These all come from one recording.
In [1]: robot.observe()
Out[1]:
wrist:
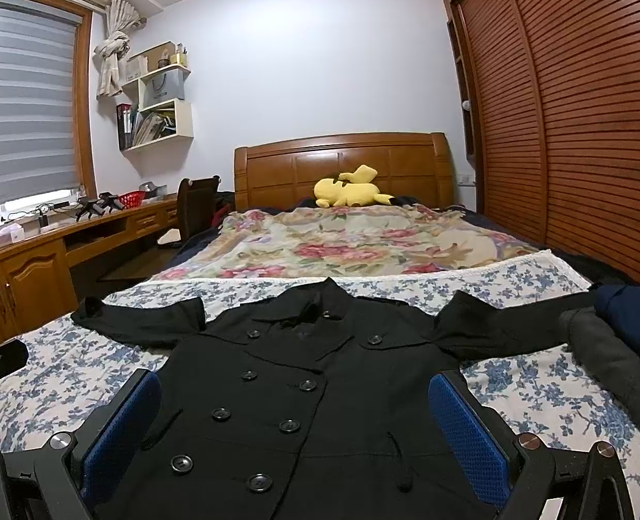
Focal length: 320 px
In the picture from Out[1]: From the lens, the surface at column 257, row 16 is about 2.1 m away.
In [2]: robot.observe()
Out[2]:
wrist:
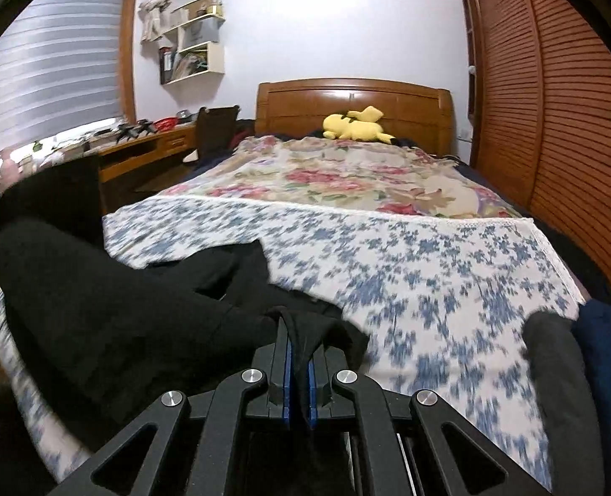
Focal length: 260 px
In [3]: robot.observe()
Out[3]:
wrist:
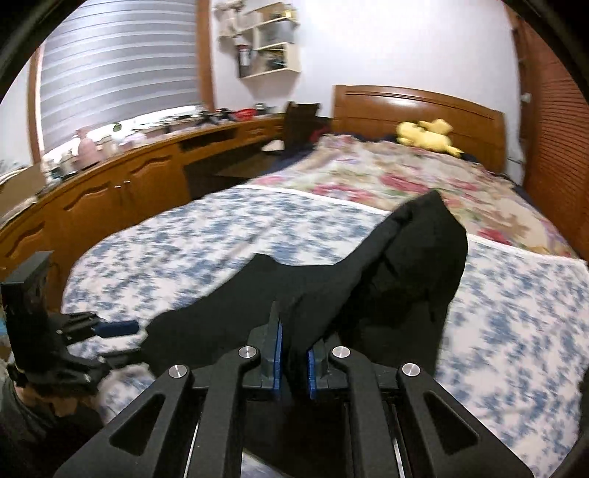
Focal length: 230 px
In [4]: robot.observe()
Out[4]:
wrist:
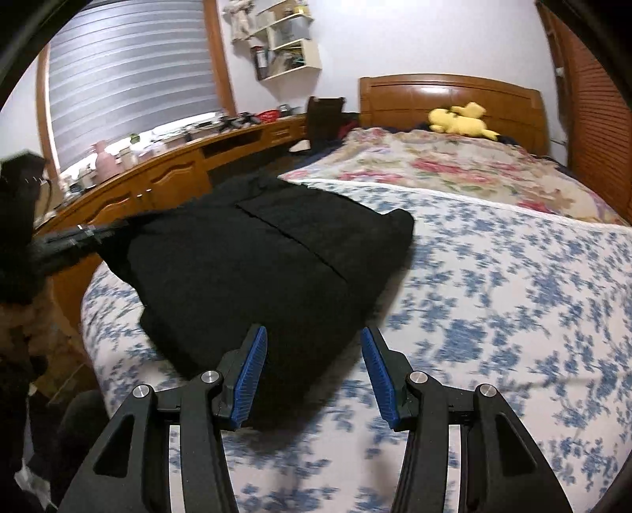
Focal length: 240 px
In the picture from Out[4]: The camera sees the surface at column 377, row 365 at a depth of 0.1 m.
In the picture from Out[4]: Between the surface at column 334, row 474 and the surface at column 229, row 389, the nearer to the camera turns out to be the surface at column 229, row 389.
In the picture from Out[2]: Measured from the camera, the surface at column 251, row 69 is 2.0 m away.
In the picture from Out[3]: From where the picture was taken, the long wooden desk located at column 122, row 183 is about 1.0 m away.
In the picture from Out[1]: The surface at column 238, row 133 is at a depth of 2.4 m.
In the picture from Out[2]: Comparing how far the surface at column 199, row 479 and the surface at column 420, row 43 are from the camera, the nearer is the surface at column 199, row 479.
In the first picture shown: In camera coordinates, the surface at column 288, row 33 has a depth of 2.1 m.
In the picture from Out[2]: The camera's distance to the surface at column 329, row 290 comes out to 0.4 m.
